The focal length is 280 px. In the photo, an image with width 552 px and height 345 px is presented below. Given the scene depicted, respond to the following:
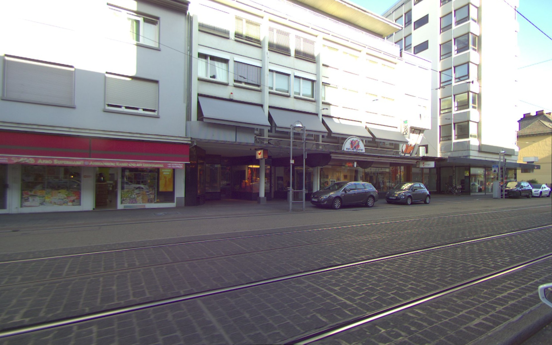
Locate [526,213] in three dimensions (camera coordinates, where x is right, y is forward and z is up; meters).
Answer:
(11.26, 12.82, -1.67)

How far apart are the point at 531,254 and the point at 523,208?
12144mm

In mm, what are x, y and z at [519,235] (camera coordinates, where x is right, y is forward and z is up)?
(6452, 7575, -1556)

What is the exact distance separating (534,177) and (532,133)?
6783mm

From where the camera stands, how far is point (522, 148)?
46931 millimetres

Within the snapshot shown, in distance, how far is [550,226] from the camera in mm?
9109

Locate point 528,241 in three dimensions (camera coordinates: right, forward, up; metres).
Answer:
(6.06, 6.84, -1.54)

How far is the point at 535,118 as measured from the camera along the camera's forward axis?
2218 inches

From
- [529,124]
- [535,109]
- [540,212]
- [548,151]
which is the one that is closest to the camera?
[540,212]

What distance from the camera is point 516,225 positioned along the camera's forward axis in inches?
358

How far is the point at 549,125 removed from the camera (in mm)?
48436

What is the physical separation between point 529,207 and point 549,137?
1654 inches

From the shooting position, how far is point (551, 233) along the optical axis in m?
7.74

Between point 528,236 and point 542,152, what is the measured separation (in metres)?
52.1

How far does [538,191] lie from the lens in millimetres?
31082

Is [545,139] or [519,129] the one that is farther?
[519,129]

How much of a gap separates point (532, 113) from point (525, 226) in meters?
68.1

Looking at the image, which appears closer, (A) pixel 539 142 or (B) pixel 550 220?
(B) pixel 550 220

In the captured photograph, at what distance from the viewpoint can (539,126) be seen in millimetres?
45835

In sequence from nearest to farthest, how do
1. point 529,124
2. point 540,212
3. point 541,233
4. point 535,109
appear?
point 541,233
point 540,212
point 529,124
point 535,109

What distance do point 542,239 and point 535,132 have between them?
52123 millimetres

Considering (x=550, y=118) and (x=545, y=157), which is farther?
(x=550, y=118)

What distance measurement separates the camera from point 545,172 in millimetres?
44762
